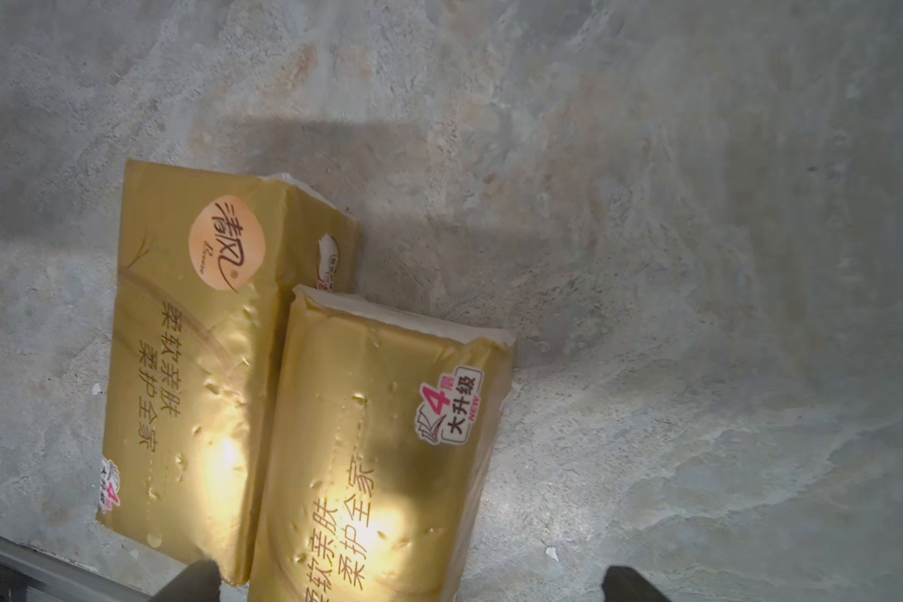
In the wrist camera frame, the gripper points at the gold tissue pack @ (392, 383) by going up.
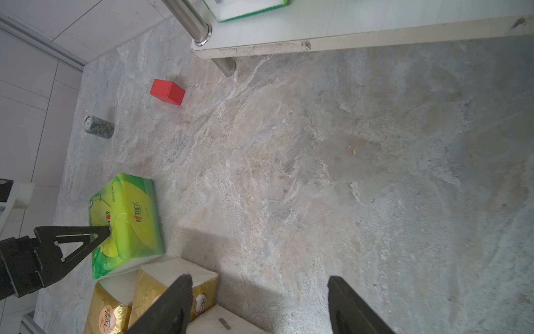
In the wrist camera frame, the gripper points at the small red block by going up.
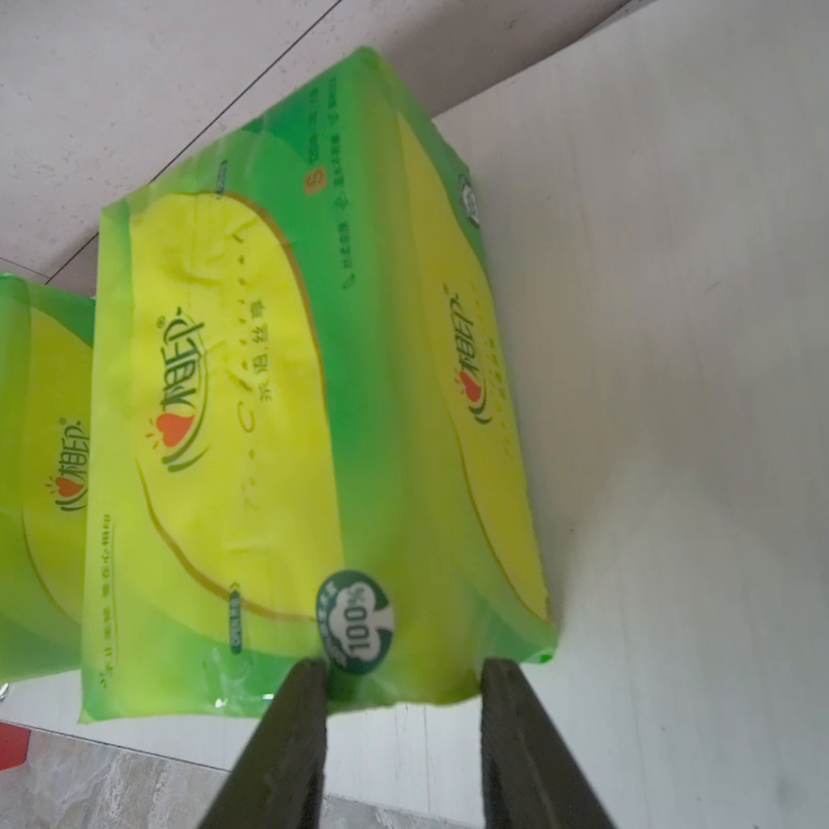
In the wrist camera frame, the gripper points at the straight green pack @ (310, 518) by going up.
